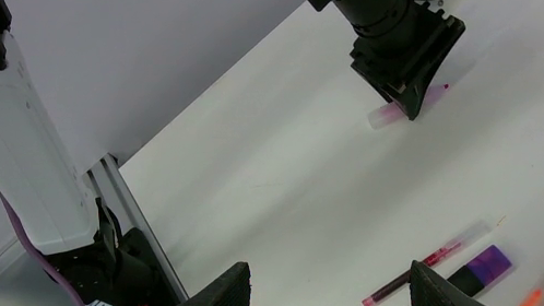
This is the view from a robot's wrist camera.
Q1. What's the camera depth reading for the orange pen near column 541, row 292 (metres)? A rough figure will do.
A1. Looking through the camera, the orange pen near column 541, row 292 is about 0.36 m away.

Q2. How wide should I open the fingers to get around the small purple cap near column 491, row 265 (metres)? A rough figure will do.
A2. From the image, the width of the small purple cap near column 491, row 265 is estimated at 0.03 m.

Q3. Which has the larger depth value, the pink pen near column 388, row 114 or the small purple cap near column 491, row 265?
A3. Between the pink pen near column 388, row 114 and the small purple cap near column 491, row 265, the more distant from the lens is the pink pen.

